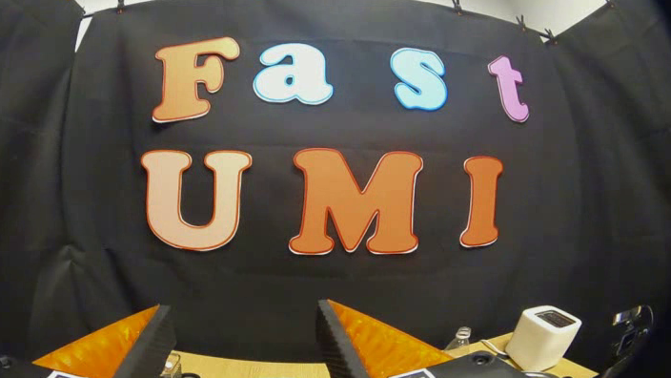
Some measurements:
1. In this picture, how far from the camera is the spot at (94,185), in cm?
About 69 cm.
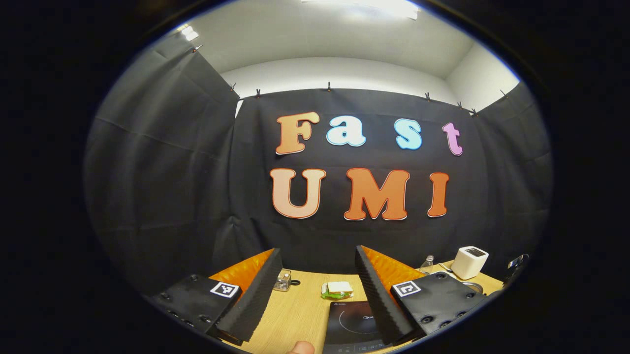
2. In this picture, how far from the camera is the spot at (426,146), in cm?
About 81 cm.
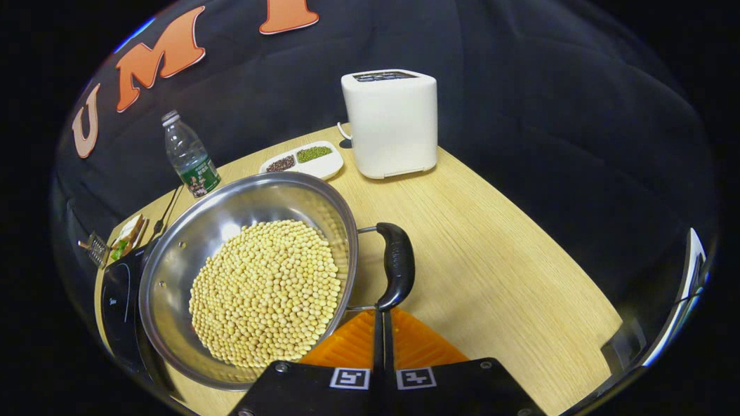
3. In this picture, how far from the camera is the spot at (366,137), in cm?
About 29 cm.
